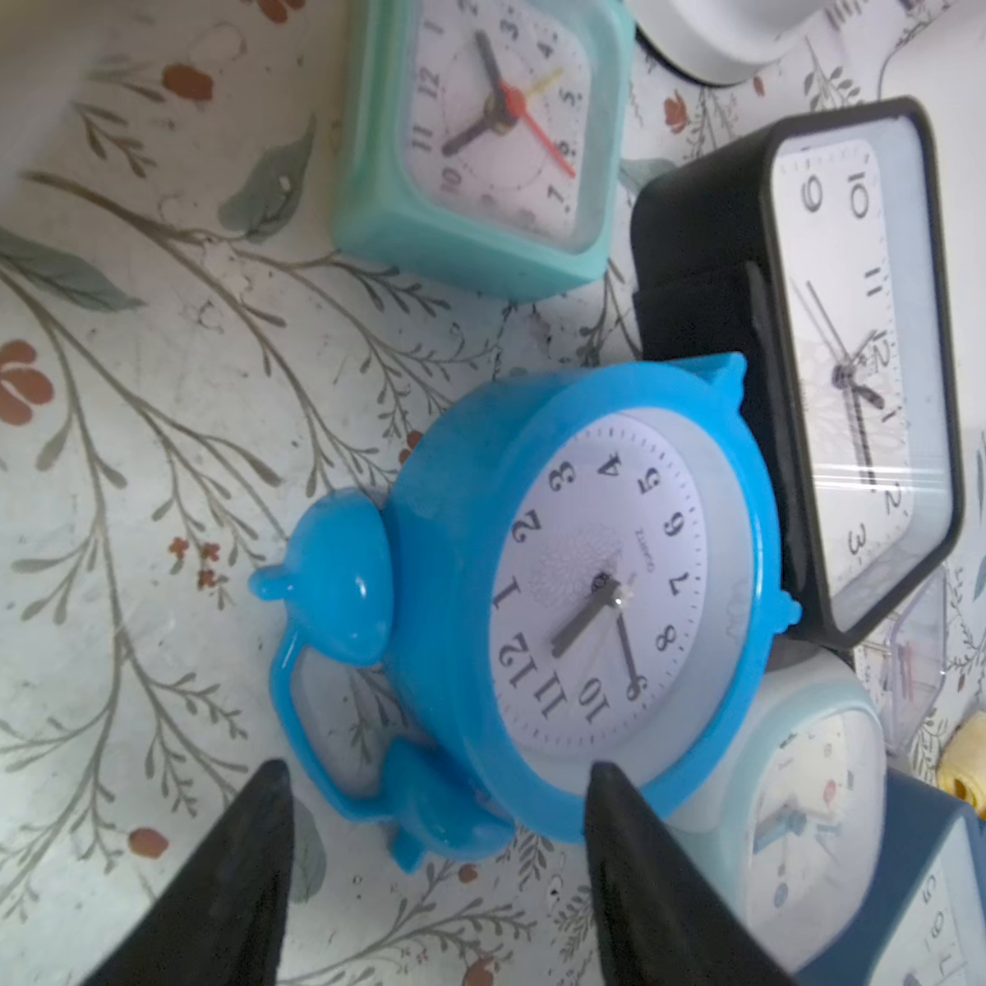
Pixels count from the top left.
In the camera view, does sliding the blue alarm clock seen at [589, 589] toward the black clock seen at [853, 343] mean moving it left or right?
right

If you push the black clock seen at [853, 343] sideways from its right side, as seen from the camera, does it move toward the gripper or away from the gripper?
toward the gripper

